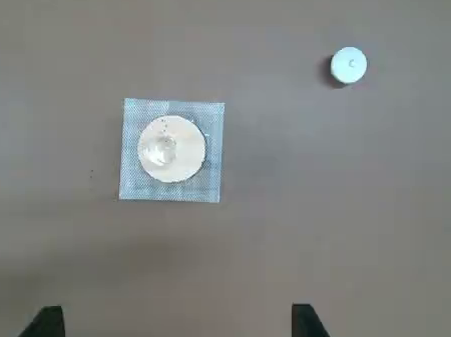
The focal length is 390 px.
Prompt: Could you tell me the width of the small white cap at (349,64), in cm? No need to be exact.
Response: 5 cm

